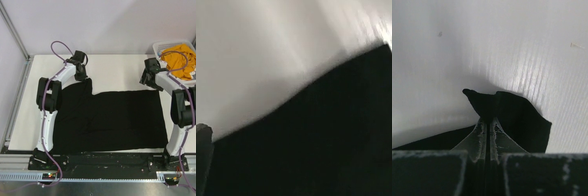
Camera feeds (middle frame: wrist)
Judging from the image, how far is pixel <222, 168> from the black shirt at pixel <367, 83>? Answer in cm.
Around 10.3 centimeters, point to point.
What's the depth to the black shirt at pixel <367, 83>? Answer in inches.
Maybe 7.7 inches.
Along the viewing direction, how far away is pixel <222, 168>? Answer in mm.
211 millimeters from the camera.
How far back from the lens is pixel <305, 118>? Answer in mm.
It's 202 millimeters away.
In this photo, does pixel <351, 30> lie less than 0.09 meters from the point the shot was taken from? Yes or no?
No
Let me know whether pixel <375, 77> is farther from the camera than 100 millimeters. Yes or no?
Yes
